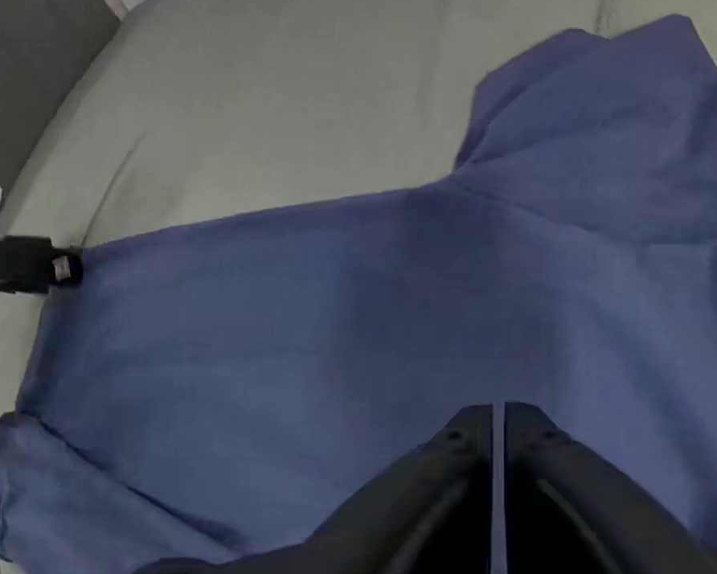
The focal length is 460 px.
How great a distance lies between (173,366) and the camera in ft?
1.013

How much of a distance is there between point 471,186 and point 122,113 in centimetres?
55.9

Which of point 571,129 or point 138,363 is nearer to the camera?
point 571,129

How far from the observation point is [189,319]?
1.046 ft

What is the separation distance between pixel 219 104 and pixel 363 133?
0.209m

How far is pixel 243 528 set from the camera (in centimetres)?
23.4

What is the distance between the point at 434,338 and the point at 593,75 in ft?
0.607

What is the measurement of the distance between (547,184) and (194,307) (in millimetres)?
248

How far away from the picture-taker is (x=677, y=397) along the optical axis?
15.7cm

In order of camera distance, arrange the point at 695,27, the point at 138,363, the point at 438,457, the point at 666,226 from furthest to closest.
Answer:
the point at 138,363 > the point at 695,27 > the point at 666,226 > the point at 438,457

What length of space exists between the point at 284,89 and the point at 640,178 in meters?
0.313

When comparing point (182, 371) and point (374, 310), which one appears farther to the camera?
point (182, 371)

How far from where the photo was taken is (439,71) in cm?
30.6

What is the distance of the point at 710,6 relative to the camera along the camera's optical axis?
21.5cm

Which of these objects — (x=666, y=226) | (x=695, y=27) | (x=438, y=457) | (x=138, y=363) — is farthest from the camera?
(x=138, y=363)

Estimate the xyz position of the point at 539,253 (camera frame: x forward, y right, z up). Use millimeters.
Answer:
(214, 90, 16)

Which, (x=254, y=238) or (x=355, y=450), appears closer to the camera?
(x=355, y=450)

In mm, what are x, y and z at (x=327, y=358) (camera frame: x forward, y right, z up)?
(252, -18, -39)

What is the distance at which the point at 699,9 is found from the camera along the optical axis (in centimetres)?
21.9

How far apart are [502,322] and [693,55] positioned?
0.694 feet

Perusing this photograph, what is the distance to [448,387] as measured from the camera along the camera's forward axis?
21.3cm

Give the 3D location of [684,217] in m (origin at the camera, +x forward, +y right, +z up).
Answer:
(0.181, 0.158, 0.031)

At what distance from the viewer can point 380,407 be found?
226 mm
